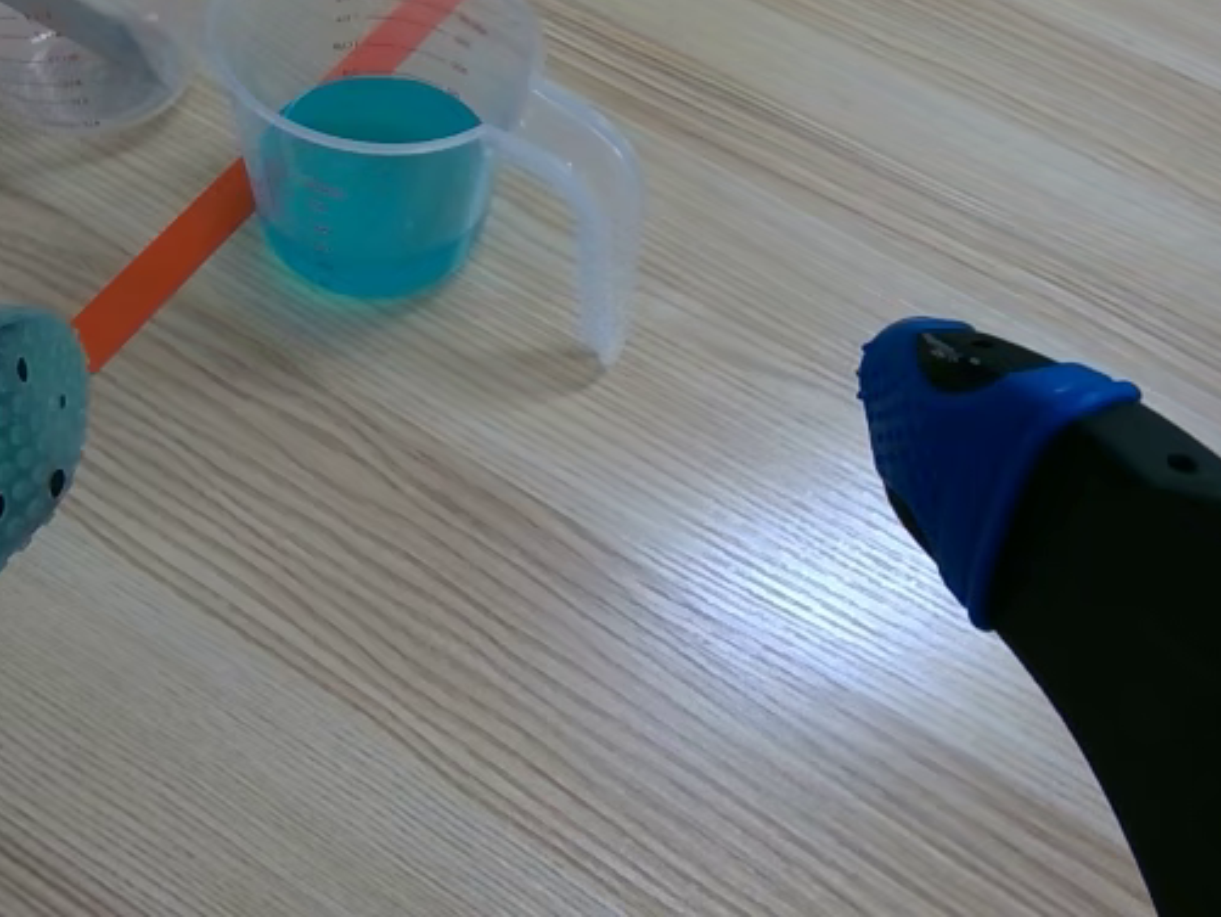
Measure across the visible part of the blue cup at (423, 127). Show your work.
Real span ~ 11.9 cm
Edges: (220, 76), (637, 182)
Span in the image = sqrt((637 - 220)**2 + (182 - 76)**2) = 430 px
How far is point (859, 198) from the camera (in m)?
0.374
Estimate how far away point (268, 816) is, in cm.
24.9
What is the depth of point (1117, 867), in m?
0.265
